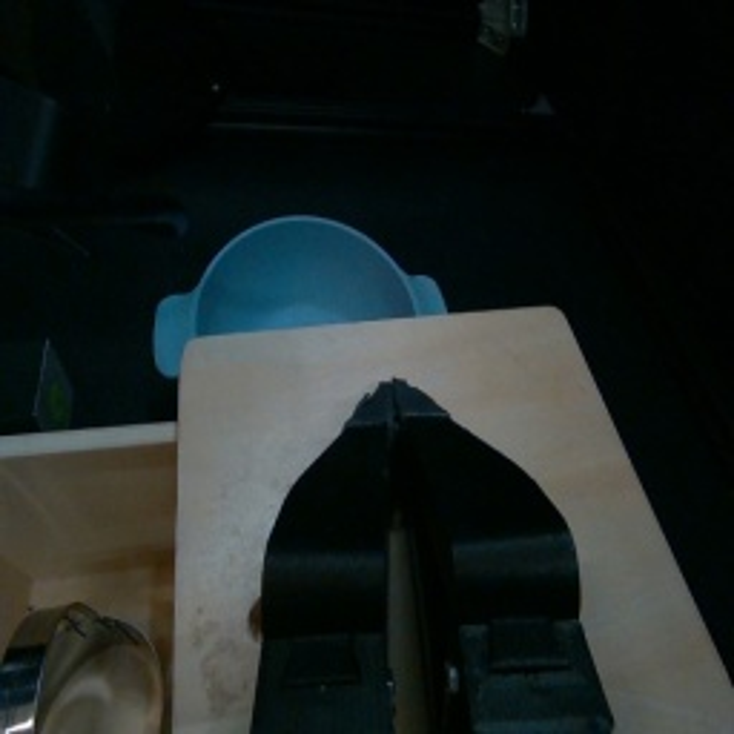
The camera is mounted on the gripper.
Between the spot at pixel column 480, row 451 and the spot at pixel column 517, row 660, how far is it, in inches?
1.4 inches

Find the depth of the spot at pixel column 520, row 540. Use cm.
7.3 centimeters

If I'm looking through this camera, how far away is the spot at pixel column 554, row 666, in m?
0.067 meters

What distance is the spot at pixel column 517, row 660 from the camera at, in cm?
6.7 centimeters

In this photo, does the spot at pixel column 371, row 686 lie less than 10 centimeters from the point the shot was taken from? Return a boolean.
true

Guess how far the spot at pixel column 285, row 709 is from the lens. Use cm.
6.4 centimeters

